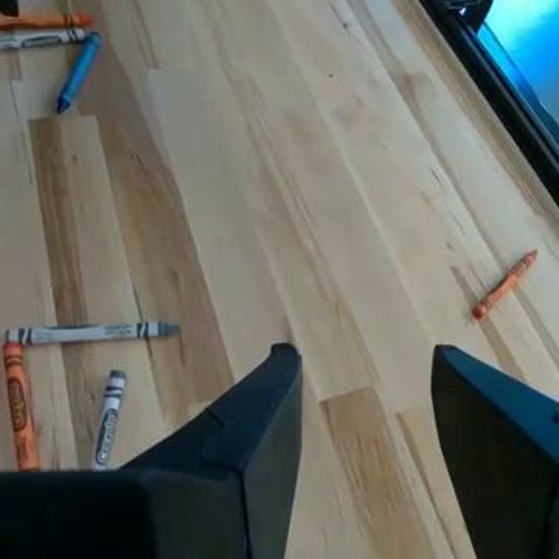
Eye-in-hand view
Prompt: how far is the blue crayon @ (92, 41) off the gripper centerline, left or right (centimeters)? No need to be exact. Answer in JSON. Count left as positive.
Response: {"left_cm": 20}

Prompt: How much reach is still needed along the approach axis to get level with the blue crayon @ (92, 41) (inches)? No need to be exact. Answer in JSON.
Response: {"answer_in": 13}

